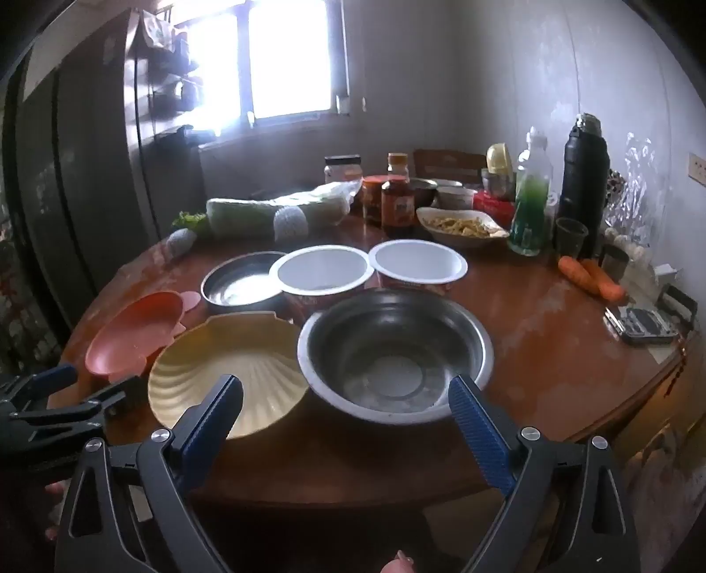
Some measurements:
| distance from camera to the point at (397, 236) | 0.487 meters |
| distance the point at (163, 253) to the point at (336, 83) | 1.339 meters |
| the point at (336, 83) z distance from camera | 1.165 meters |
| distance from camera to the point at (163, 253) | 0.516 meters |
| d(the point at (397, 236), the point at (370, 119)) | 1.143 meters |
